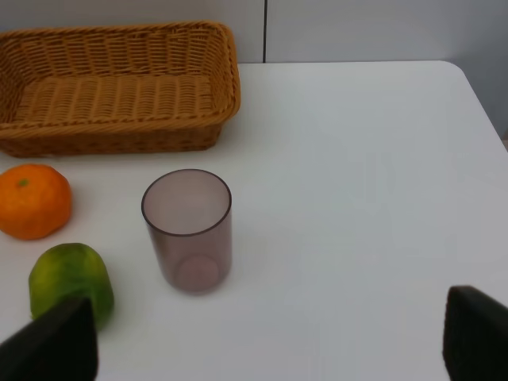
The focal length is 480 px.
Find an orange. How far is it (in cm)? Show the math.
Position in the image: (36, 198)
Edge pixels: (35, 164), (35, 238)
Apparent size = 238 - 164 = 74 px
True size ≈ 6.9 cm
Depth = focal length × true size / apparent size = 480 × 6.9 / 74 = 44.8 cm
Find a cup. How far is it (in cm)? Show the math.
Position in the image: (186, 205)
Edge pixels: (186, 169), (186, 290)
Apparent size = 290 - 169 = 121 px
True size ≈ 10.6 cm
Depth = focal length × true size / apparent size = 480 × 10.6 / 121 = 42.0 cm
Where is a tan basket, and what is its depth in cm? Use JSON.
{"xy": [140, 87], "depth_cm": 64.6}
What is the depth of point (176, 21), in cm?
64.4
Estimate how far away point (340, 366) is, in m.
0.380
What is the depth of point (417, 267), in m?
0.447
